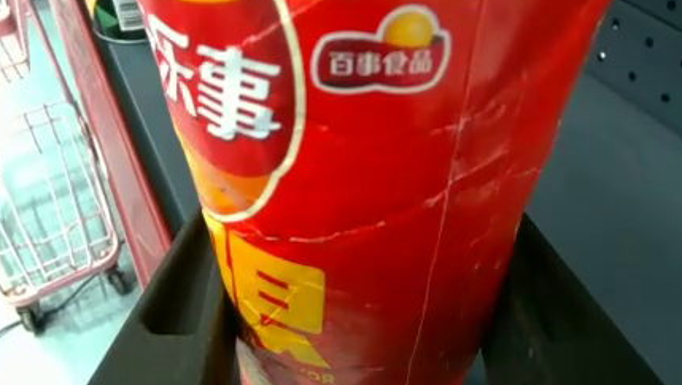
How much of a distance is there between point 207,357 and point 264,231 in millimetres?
23

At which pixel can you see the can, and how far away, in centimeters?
(375,151), 6.0 centimeters

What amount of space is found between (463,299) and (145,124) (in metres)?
0.259

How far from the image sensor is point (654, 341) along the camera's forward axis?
0.740 ft

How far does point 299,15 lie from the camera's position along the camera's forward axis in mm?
51

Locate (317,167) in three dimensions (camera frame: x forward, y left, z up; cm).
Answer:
(6.1, 0.3, 0.3)

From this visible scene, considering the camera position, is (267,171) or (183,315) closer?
(267,171)

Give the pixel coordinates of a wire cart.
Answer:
(10, 151)

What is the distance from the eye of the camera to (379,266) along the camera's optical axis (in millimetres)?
72

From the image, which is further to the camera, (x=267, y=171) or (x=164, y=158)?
(x=164, y=158)

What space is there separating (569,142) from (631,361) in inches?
10.08

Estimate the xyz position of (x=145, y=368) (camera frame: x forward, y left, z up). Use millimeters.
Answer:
(75, 29, -26)

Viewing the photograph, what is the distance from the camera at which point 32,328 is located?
1222mm

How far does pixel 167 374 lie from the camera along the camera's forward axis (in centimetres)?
7.4

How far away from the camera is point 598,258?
255mm

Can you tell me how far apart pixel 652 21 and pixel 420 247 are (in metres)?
0.317

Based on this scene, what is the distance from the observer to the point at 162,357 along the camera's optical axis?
0.077 m

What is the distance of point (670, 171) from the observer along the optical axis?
300mm

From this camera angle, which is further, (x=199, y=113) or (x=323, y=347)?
(x=323, y=347)
